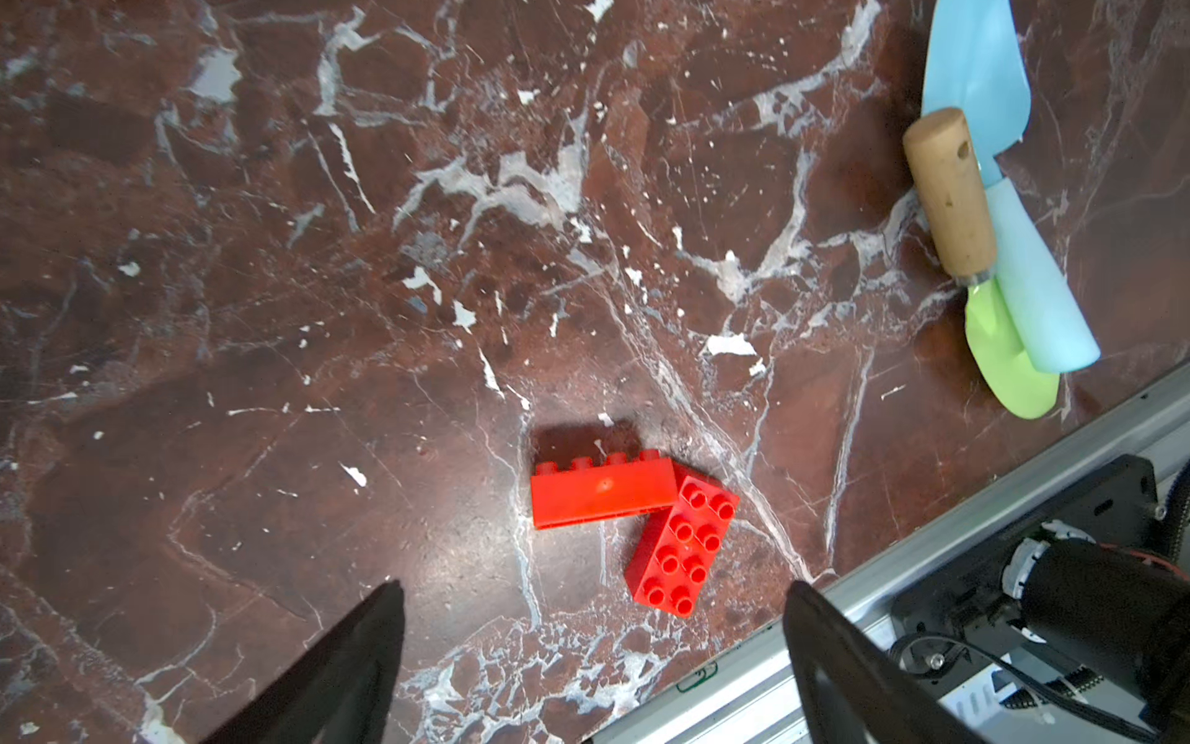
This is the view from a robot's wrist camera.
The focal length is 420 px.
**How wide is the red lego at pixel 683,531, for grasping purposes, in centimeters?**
3.6 centimeters

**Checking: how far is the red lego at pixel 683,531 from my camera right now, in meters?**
0.202 meters

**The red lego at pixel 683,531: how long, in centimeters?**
6.2 centimeters

